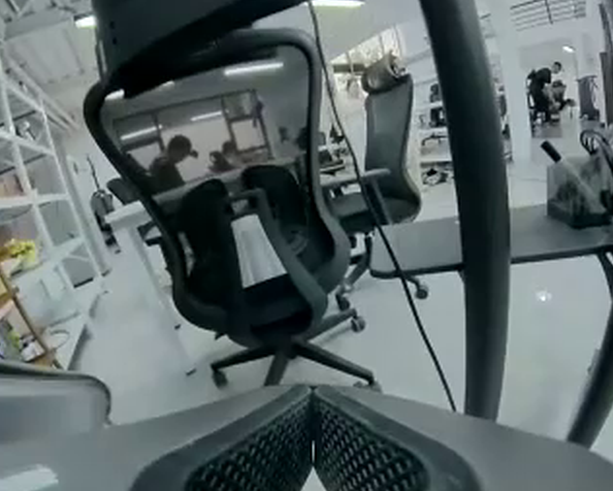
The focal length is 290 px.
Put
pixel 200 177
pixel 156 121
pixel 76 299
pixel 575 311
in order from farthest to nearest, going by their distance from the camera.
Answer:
pixel 76 299 → pixel 575 311 → pixel 200 177 → pixel 156 121

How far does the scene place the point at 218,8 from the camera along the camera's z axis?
0.297m

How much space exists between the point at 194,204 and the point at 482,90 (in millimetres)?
597

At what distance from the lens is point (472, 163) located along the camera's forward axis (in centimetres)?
23.4

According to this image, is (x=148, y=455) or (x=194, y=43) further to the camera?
(x=194, y=43)

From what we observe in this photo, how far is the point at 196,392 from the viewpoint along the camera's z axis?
1.114m

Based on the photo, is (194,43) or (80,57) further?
(80,57)

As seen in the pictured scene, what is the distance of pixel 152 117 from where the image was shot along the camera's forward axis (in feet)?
1.758

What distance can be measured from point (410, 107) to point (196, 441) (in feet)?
4.305

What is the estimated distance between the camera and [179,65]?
475 mm

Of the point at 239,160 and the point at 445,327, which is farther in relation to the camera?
the point at 445,327

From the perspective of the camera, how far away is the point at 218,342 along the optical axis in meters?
1.424

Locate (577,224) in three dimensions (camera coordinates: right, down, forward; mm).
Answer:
(373, -26, 316)

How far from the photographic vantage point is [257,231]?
0.635 metres

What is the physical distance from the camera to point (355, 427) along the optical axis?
0.272ft

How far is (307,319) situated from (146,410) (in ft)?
2.972

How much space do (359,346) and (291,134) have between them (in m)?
0.837

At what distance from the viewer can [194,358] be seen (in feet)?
4.410

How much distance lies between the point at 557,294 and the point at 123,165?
154.4 cm

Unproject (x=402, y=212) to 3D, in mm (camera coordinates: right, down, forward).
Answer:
(429, -146, 1264)

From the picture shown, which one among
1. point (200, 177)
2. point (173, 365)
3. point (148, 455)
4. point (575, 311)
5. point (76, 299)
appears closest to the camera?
point (148, 455)

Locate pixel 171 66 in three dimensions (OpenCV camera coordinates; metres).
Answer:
(-0.253, -0.328, 0.466)

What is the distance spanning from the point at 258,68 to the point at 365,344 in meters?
1.004
